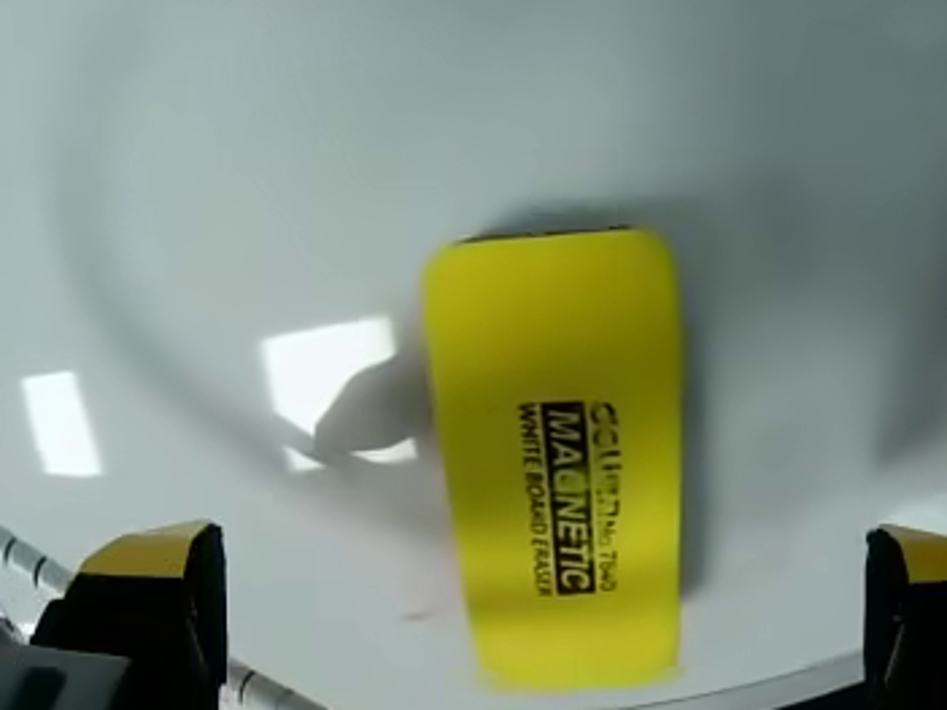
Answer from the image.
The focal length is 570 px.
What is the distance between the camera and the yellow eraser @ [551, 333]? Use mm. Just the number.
106
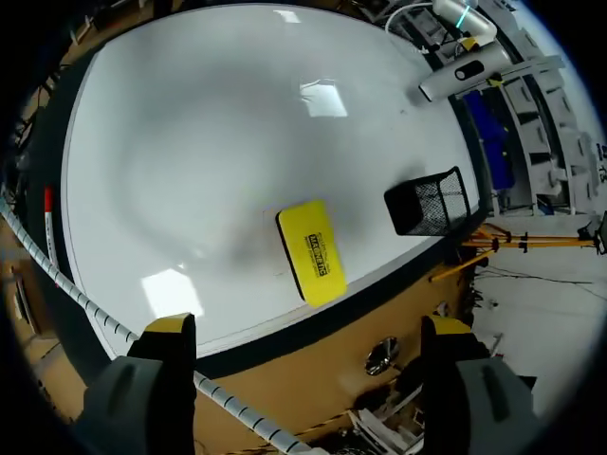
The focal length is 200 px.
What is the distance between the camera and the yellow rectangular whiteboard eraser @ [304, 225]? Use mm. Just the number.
201
